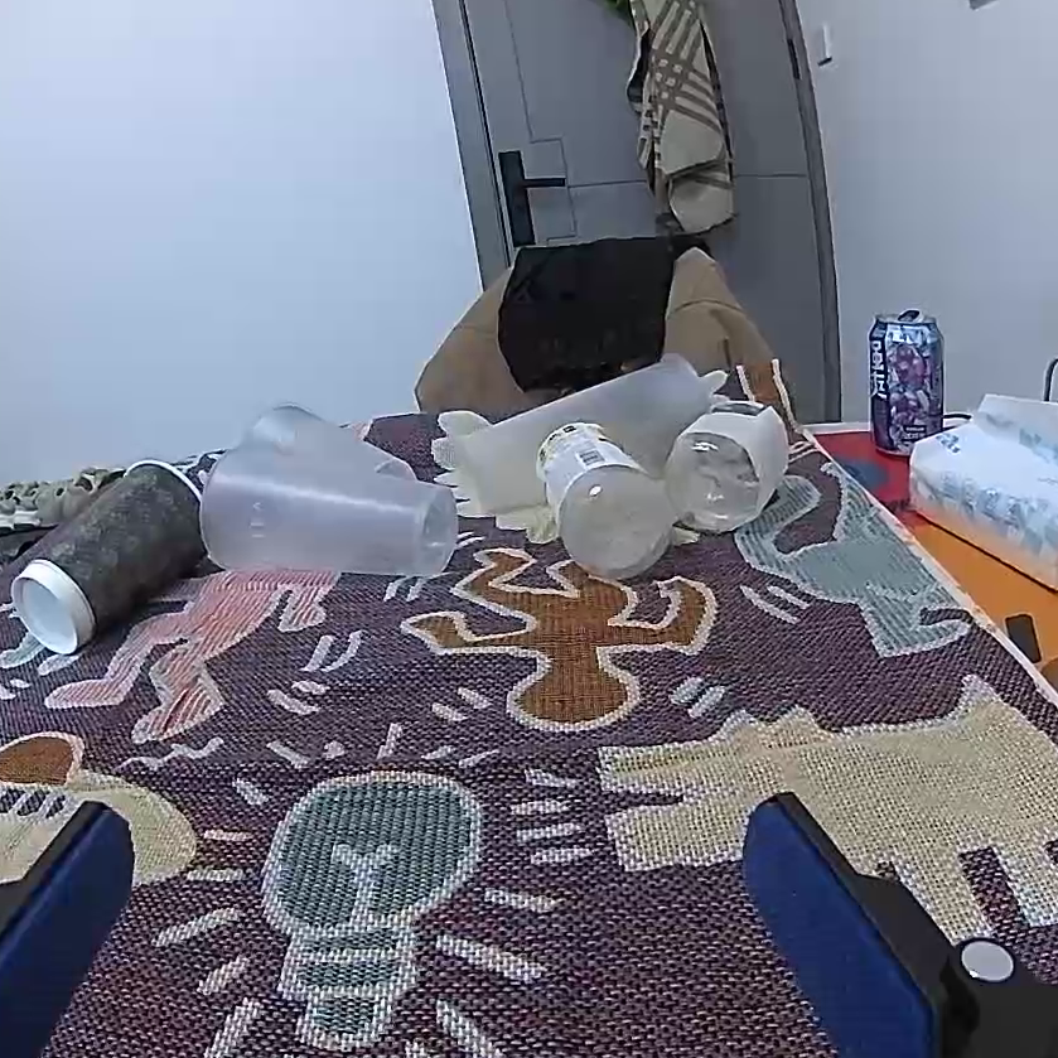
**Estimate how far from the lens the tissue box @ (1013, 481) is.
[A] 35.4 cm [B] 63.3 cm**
[A]

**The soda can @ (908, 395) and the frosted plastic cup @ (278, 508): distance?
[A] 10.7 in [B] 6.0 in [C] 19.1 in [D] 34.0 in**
[C]

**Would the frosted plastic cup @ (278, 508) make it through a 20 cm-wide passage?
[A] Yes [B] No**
[A]

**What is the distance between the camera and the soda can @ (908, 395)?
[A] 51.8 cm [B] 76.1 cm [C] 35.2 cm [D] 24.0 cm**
[A]

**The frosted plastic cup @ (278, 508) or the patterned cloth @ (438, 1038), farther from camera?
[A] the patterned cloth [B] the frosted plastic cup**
[B]

